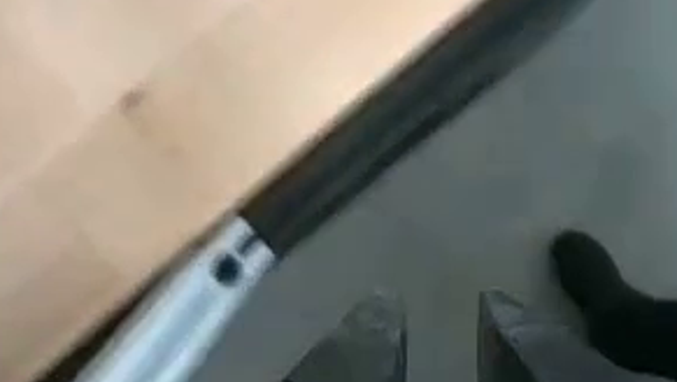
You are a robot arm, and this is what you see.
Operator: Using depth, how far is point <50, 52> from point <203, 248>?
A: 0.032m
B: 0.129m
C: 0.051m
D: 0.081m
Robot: D
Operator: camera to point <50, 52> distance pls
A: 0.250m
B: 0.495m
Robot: A
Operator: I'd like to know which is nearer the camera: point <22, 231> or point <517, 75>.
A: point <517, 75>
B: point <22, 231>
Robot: B
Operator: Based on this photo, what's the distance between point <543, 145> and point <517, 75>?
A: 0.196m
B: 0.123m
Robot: B
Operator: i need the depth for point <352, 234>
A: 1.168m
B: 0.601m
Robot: A
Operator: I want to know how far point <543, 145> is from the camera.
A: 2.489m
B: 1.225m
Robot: B
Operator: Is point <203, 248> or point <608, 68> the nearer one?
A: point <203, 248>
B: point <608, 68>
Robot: A
